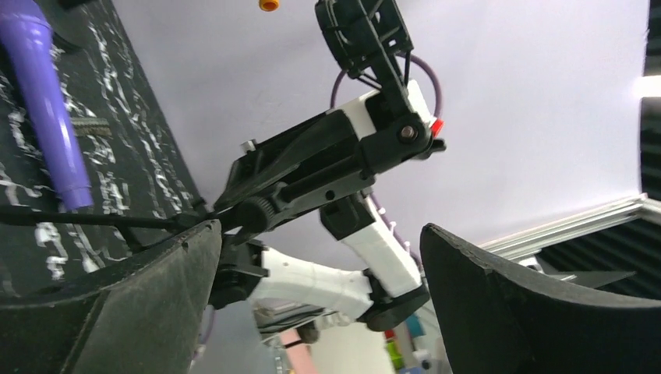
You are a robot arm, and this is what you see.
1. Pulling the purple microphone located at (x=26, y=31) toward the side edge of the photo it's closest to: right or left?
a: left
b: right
a
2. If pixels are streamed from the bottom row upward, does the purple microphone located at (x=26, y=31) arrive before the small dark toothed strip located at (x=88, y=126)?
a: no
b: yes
a
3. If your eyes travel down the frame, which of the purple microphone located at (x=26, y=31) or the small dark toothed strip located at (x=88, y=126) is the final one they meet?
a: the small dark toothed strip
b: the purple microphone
a
